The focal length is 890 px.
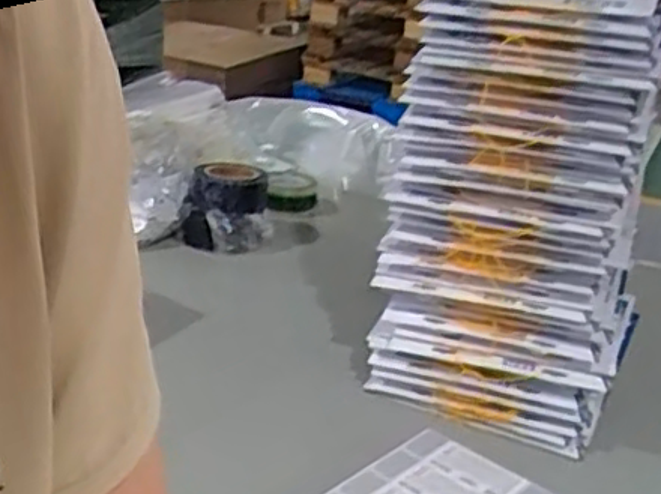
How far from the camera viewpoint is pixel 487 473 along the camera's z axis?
33.16 inches

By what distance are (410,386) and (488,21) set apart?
1.302ft

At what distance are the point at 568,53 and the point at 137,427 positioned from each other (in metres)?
0.640

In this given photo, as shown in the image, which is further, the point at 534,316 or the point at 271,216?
the point at 271,216

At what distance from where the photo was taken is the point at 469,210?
2.995ft

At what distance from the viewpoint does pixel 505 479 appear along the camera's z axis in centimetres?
83.9

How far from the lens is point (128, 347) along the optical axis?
335mm

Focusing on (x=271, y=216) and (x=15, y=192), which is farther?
(x=271, y=216)

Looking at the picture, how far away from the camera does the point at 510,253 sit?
0.909m

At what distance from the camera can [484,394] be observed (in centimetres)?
94.8

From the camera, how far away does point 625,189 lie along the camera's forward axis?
0.855 meters

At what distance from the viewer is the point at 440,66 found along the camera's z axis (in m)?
0.903

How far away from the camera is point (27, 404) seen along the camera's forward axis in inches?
10.57

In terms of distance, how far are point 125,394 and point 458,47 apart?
0.652m

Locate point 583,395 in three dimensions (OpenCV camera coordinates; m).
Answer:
(0.263, 0.155, 0.924)

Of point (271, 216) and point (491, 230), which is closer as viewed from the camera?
point (491, 230)

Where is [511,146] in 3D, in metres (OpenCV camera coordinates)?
(0.177, -0.099, 0.870)

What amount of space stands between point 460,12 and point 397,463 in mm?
457

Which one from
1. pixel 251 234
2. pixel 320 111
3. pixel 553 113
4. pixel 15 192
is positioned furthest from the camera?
pixel 320 111

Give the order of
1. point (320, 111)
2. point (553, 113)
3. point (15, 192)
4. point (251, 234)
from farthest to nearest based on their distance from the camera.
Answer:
point (320, 111)
point (251, 234)
point (553, 113)
point (15, 192)

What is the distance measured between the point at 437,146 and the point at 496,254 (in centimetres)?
12.6

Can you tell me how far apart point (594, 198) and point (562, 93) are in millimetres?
106

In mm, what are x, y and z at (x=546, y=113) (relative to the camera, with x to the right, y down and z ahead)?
(208, -129, 857)
